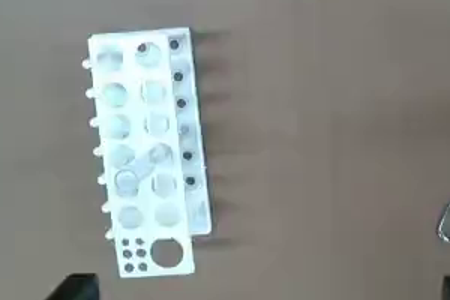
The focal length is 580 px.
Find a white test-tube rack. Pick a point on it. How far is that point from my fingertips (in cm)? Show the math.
Where the fingertips would meet: at (274, 284), depth ≈ 15.6 cm
White test-tube rack: at (147, 155), depth ≈ 51.8 cm
Forward = object depth - fingertip depth = 51.8 - 15.6 = 36.2 cm
Right of the fingertips ≈ -13.2 cm
Down from the fingertips ≈ 0.3 cm
Total distance = sqrt(forward^2 + right^2 + down^2) = sqrt(36.2^2 + (-13.2)^2 + 0.3^2) = 38.5 cm
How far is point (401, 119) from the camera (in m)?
0.605
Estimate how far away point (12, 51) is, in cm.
60.0
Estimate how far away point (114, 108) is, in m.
0.511
